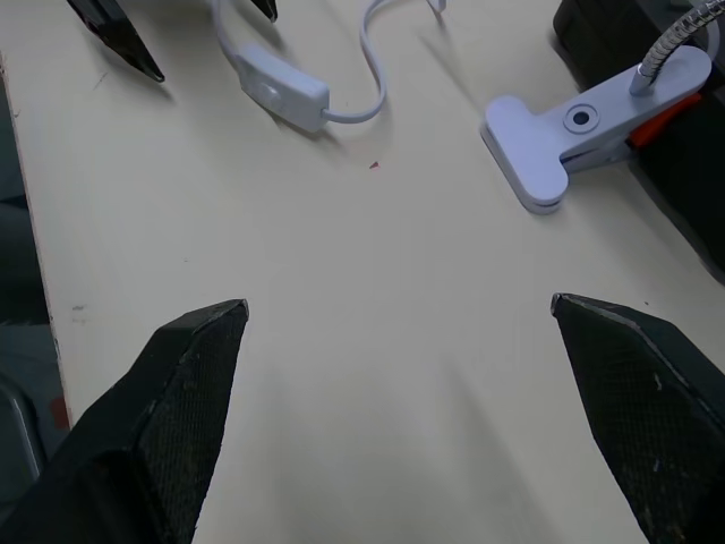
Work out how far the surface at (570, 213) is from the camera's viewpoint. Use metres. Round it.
0.26 m

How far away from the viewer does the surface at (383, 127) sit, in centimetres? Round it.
26 cm

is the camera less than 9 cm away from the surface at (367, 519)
Nope

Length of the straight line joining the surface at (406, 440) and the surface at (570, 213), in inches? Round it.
7 in

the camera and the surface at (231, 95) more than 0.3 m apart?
Nope

